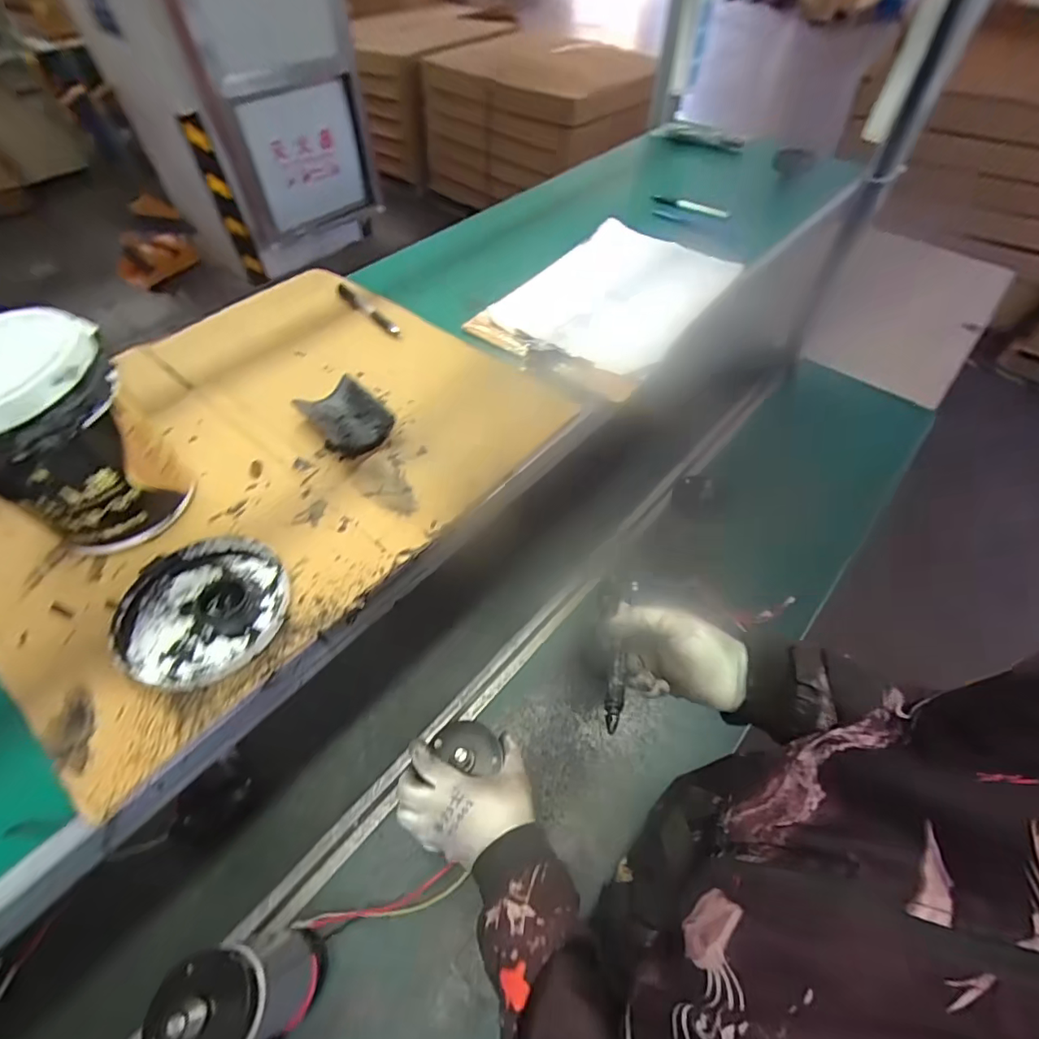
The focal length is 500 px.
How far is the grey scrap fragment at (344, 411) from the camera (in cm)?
50.3
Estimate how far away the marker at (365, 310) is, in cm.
61.6
